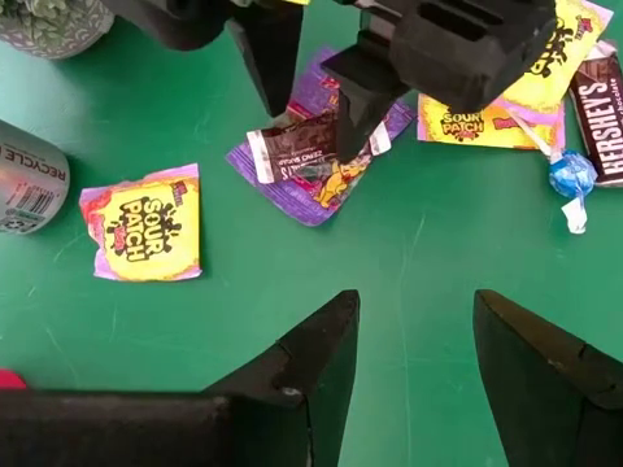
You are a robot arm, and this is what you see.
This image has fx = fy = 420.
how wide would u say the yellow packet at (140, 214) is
61 mm.

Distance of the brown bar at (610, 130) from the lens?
215 mm.

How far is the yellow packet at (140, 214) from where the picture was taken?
250 mm.

